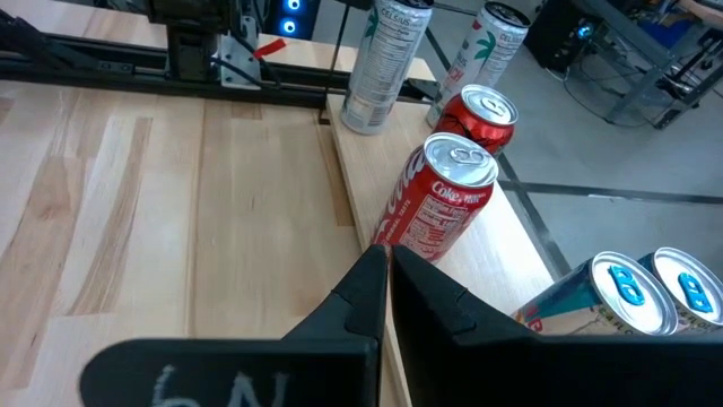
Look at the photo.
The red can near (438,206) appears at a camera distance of 25 centimeters.
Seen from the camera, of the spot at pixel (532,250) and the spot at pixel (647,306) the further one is the spot at pixel (532,250).
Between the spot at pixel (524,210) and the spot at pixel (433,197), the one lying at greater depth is the spot at pixel (524,210).
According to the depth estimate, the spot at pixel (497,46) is 39 centimeters from the camera.
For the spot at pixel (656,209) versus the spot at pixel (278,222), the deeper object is the spot at pixel (656,209).
